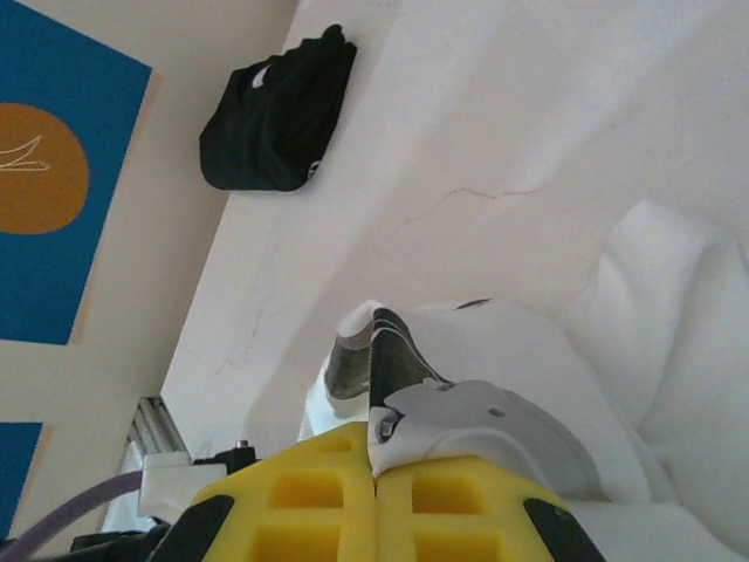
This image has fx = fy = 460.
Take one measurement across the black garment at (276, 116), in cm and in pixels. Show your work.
Physical span ~ 19.7 cm
Endpoints: (240, 189), (316, 38)
Span in the image = sqrt((316 - 240)**2 + (189 - 38)**2) = 169 px
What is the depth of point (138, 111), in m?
0.62
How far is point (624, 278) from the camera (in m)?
0.25
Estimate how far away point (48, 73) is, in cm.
55.7
